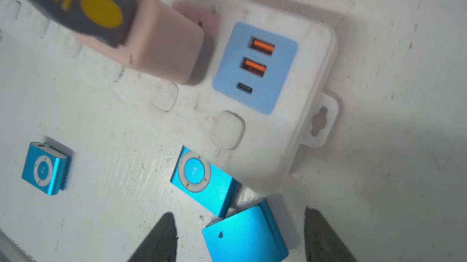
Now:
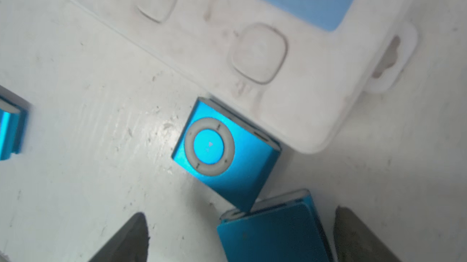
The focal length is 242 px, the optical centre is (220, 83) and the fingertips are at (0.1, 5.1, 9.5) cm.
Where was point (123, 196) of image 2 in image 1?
[138, 216]
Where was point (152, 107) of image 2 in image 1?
[158, 146]
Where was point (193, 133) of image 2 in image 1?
[184, 162]
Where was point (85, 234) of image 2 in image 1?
[111, 250]
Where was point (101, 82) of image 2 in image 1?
[123, 131]
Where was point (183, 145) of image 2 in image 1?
[177, 171]
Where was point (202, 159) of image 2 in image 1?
[190, 180]
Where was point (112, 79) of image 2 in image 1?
[130, 128]
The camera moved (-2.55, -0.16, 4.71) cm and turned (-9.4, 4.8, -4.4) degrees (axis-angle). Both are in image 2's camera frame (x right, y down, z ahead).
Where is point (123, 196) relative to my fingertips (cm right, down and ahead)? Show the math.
Same point in image 1: (138, 216)
Lens distortion: small, but non-square pixels can throw off triangulation
Depth ≈ 12.4 cm
Right of the camera ≈ -5.0 cm
Down from the camera ≈ 5.4 cm
Offset = (right, down, depth) − fingertips = (-5.0, 5.4, 12.4) − (0.1, 5.1, 9.5) = (-5.1, 0.3, 2.9) cm
Between the fingers? no
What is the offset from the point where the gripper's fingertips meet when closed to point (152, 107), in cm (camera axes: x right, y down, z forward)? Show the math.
Same point in image 1: (158, 146)
Lens distortion: small
Without the rotation = (158, 146) rotated by (9.4, -4.8, 4.4) degrees = (135, 100)
Parallax in x = 135 − 152 = -17 px
Pixels from centre = 135 − 220 = -85 px
Depth = (focal length × move right − pixels from centre × move ahead) ÷ parallax = (242 × (-2.55) − (-85) × 4.71) ÷ (-17) = (-617.1 − (-400.35)) ÷ (-17) = -216.75 ÷ (-17) = 12.8 cm
Right of the camera = (x − centre x) × depth ÷ focal length = (152 − 220) × 12.8 ÷ 242 = -3.6 cm
Down from the camera = (y − centre y) × depth ÷ focal length = (107 − 83) × 12.8 ÷ 242 = 1.3 cm
Offset = (right, down, depth) − fingertips = (-3.6, 1.3, 12.8) − (0.1, 5.1, 9.5) = (-3.7, -3.8, 3.3) cm
Between the fingers? no
